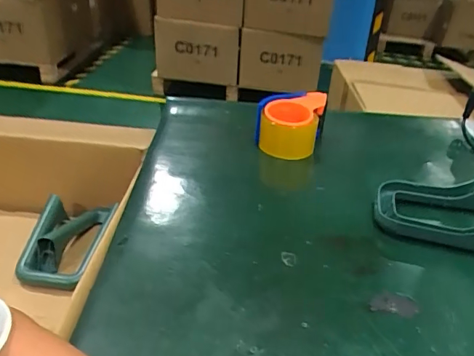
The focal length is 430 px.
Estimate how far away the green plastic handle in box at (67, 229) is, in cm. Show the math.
Endpoints: (115, 203), (70, 291)
Real span ≈ 15.1 cm
Span in pixels = √((115 - 70)² + (291 - 203)²) = 99 px
Depth = focal length × real span / span in pixels = 430 × 15.1 / 99 = 65.6 cm
